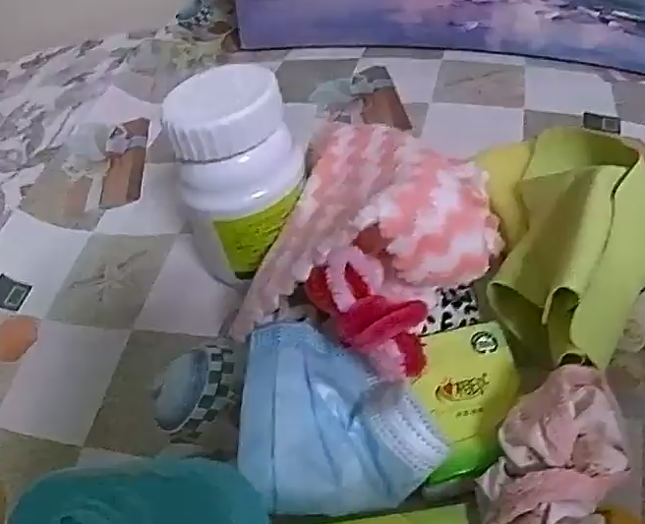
- Could you figure out which of the point at column 611, row 512 and the point at column 282, row 9 is farther away? Reply in plain English.
- I think the point at column 282, row 9.
- For this image, is the point at column 271, row 213 less than 500mm away from the camera? (yes/no)
- Yes.
- At what distance from the camera does the point at column 199, row 115 appear? Reply in plain English.
- I'd say 237mm.
- What distance is the point at column 349, row 370 from the camera at? Reply in plain English.
- About 232mm from the camera.
- In the actual world, the point at column 199, row 115 is how far from the point at column 611, row 512? Reply in plain English.
- 218mm
- In this picture, how far from the camera is the point at column 272, row 335? Reply in plain English.
- Maybe 238mm.
